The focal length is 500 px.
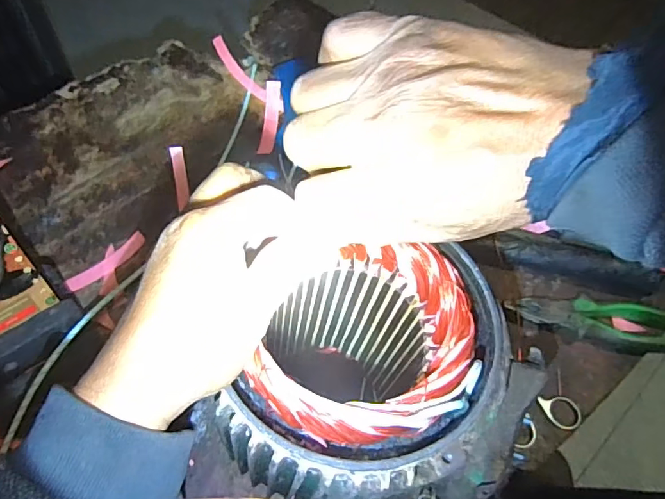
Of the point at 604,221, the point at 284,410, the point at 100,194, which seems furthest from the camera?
the point at 100,194

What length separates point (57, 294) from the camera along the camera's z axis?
45.0 centimetres

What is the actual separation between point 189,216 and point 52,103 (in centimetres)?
55.5

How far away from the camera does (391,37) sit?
0.744ft

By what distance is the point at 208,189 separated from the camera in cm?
27.8

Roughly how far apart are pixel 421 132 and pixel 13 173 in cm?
58.1

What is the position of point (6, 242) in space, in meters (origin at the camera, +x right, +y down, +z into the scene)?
(-0.278, -0.006, 0.400)

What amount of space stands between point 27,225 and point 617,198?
1.924ft

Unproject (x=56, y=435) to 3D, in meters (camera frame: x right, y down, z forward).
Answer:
(-0.122, 0.082, 0.202)

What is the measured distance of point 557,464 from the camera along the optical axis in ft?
3.323

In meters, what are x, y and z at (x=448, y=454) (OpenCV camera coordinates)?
(0.059, 0.106, 0.255)

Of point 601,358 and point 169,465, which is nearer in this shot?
point 169,465

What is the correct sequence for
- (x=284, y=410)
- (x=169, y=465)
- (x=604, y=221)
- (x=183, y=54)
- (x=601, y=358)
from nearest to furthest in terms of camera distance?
(x=604, y=221), (x=169, y=465), (x=284, y=410), (x=601, y=358), (x=183, y=54)

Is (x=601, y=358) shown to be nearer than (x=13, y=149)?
Yes

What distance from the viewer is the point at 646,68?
0.633 ft

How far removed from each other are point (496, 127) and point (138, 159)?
0.525 meters

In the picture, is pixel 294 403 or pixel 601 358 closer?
pixel 294 403

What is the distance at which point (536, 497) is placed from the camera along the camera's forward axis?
0.918m

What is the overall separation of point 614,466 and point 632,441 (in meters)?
0.066

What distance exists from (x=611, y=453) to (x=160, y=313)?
112.5 centimetres

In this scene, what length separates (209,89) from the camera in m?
0.712

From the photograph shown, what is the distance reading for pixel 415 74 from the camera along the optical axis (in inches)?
8.53

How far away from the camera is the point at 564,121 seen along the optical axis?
0.208 meters
